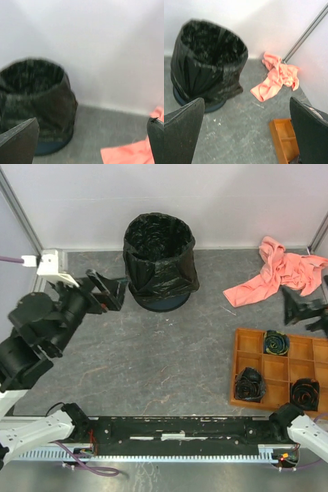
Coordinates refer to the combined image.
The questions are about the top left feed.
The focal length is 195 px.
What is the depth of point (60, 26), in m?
0.736
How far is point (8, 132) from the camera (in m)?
0.111
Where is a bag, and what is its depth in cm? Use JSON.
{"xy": [33, 95], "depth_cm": 53.5}
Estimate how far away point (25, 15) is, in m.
0.748
